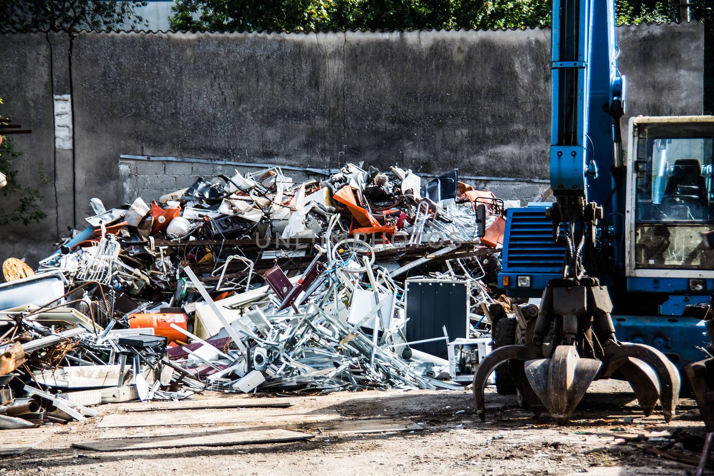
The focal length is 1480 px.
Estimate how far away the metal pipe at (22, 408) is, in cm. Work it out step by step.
Endpoints: (0, 414), (40, 404)
Physical size ~ 37.7 cm
Apparent size = sqrt((40 - 0)**2 + (414 - 404)**2) = 41 px
Depth = focal length * physical size / apparent size = 1480 * 37.7 / 41 = 1360.9 cm
